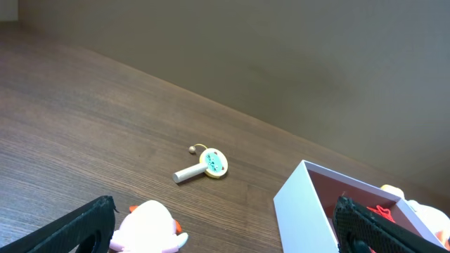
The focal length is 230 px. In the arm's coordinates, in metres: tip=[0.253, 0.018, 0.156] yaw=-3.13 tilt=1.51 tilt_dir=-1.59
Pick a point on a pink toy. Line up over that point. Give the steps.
Pink toy: at (149, 225)
Going straight down, the gripper lands: below the image
Offset right in the image ≈ -0.023 m
Offset up in the image ≈ 0.073 m
Image right, in the arm's axes = (cos(yaw), sin(yaw)) = (cos(-3.13), sin(-3.13)) = (-1.000, -0.012)
Image up, in the arm's axes = (-sin(yaw), cos(yaw)) = (0.012, -1.000)
Move = offset right × image right + offset up × image up = -0.023 × (-1.000, -0.012) + 0.073 × (0.012, -1.000) = (0.024, -0.073) m
Target = tip + move = (0.253, 0.018) + (0.024, -0.073) = (0.277, -0.055) m
Length of the move = √(0.024² + (-0.073)²) = 0.077 m
Lined up before moving (within 0.02 m)? 0.077 ≥ 0.02, so no
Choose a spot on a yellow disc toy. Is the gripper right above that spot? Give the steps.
Yellow disc toy: at (204, 165)
Going straight down, the gripper lands: below the image
Offset right in the image ≈ 0.030 m
Offset up in the image ≈ 0.215 m
Image right, in the arm's axes = (cos(yaw), sin(yaw)) = (cos(-3.13), sin(-3.13)) = (-1.000, -0.012)
Image up, in the arm's axes = (-sin(yaw), cos(yaw)) = (0.012, -1.000)
Move = offset right × image right + offset up × image up = 0.030 × (-1.000, -0.012) + 0.215 × (0.012, -1.000) = (-0.027, -0.215) m
Target = tip + move = (0.253, 0.018) + (-0.027, -0.215) = (0.226, -0.197) m
Length of the move = √((-0.027)² + (-0.215)²) = 0.217 m
Lined up (within 0.02 m)? 0.217 ≥ 0.02, so no
